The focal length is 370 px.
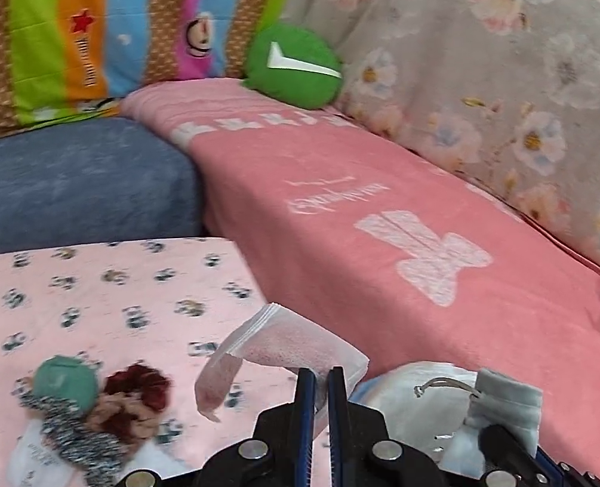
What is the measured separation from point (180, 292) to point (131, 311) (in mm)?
73

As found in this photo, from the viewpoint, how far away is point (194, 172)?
825 mm

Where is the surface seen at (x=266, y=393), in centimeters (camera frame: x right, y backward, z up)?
(-3.8, -37.5, -16.2)

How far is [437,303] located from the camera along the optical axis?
52.0 cm

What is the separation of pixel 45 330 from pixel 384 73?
1164mm

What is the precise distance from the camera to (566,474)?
13.5 centimetres

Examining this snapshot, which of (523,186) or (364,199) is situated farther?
(523,186)

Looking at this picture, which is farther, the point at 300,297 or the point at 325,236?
the point at 300,297

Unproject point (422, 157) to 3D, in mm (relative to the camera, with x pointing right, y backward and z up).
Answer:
(403, -1155, 294)

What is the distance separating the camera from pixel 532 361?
46.7 cm

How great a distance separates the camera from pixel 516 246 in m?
0.780

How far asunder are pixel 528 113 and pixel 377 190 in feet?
1.730

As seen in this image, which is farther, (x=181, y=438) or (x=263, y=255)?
(x=263, y=255)

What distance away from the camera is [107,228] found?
0.684 m

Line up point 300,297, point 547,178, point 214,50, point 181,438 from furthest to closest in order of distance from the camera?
1. point 214,50
2. point 547,178
3. point 300,297
4. point 181,438

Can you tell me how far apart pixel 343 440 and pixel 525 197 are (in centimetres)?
109.4

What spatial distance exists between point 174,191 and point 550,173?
98.5cm

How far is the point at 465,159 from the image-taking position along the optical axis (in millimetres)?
1038

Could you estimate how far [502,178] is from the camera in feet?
3.185

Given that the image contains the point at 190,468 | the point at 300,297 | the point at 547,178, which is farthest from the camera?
the point at 547,178

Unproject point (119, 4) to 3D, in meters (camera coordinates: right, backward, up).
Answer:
(-0.471, -0.722, 0.633)

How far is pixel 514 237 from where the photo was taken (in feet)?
2.674

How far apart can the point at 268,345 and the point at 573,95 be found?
104.7cm
